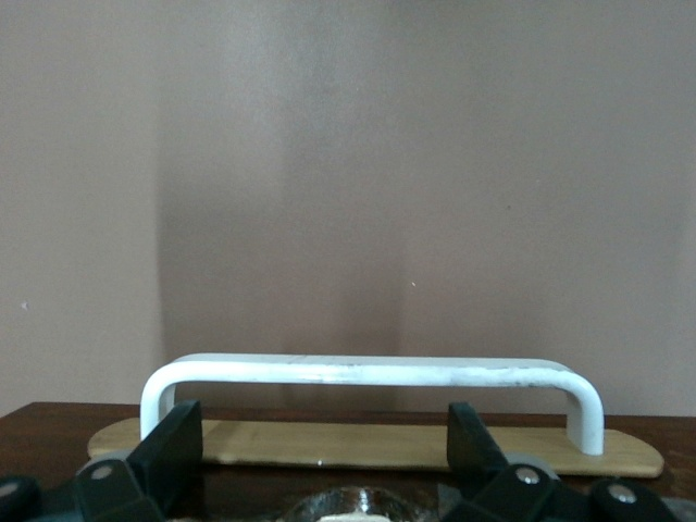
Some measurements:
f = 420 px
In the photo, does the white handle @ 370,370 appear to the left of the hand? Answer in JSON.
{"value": false}
